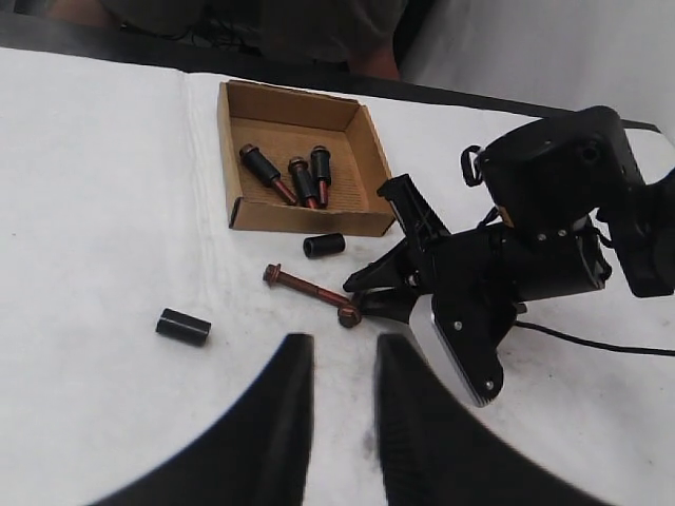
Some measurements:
How far is the cardboard box seen at <296, 216> from where the picture was taken? Tell me briefly.
Answer: 17.3 inches or so.
How far is the point at <596, 32> from where the picture was taken? Tell me briefly.
Answer: 39.5 inches or so.
How far is the point at <164, 415> from where the picture was taken? Tell me briefly.
Answer: 12.9 inches or so.
How far is the point at <347, 136> from where the picture was taken? Tell me briefly.
Answer: 22.4 inches or so.
